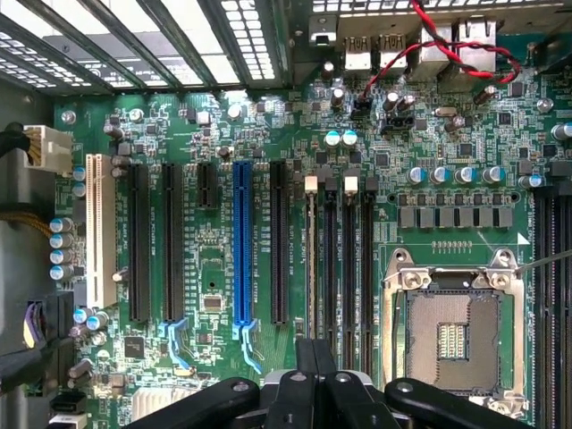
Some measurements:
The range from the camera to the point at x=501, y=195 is 19.2 centimetres.
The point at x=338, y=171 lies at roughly 19.9 centimetres from the camera.
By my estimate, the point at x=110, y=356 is 20.9 centimetres from the camera.
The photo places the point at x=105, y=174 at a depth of 19.6 centimetres.
